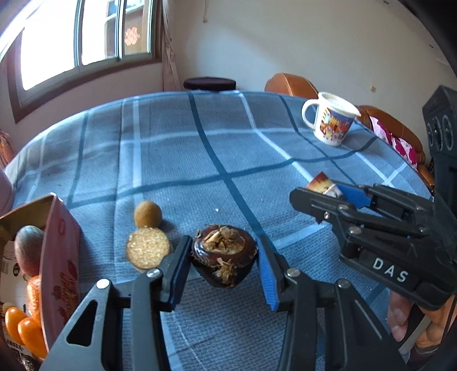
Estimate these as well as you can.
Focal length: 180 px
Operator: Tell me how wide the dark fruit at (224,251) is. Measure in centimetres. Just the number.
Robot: 3.8
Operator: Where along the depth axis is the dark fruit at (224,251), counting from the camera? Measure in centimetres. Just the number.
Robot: 9.9
